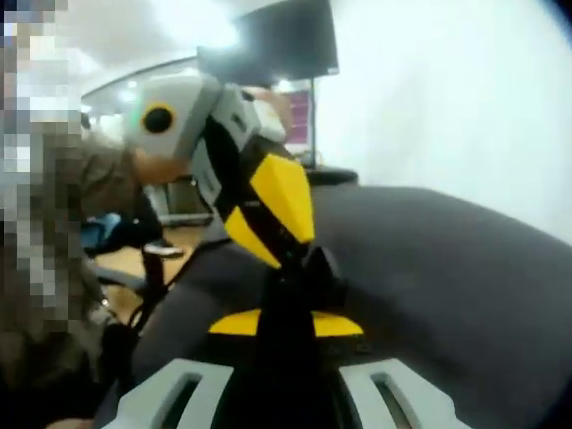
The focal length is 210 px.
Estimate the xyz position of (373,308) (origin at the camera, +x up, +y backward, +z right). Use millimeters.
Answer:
(-66, -130, 62)

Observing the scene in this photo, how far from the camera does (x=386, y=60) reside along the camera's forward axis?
75.3cm

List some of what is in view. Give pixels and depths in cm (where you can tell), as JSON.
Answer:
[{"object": "flat black screen", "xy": [276, 39], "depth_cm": 55.3}, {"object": "plain white wall", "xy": [466, 84]}]

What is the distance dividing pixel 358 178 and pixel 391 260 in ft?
3.977

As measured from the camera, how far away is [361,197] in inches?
19.99

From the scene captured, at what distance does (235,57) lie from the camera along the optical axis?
0.650 meters

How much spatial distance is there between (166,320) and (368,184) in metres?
1.243

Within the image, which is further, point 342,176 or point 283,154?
point 342,176

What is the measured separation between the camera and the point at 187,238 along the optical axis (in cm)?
222.6

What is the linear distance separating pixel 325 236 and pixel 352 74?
134.2 centimetres

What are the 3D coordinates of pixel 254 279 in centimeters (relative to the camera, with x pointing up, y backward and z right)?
(-5.6, -17.6, -2.7)

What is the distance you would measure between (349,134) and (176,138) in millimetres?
1399

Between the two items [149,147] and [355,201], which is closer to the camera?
[149,147]

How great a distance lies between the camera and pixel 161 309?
0.129 metres

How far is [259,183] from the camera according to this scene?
11.1cm

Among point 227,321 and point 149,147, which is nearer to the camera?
point 227,321

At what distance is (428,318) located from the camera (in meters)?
0.108

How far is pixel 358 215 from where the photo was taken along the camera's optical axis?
1.161ft
